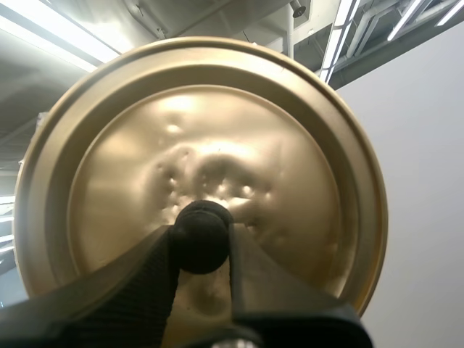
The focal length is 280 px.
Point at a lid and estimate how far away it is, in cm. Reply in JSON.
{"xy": [185, 119], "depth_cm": 14.3}
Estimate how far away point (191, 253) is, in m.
0.119
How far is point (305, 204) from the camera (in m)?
0.142
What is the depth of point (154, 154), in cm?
14.3
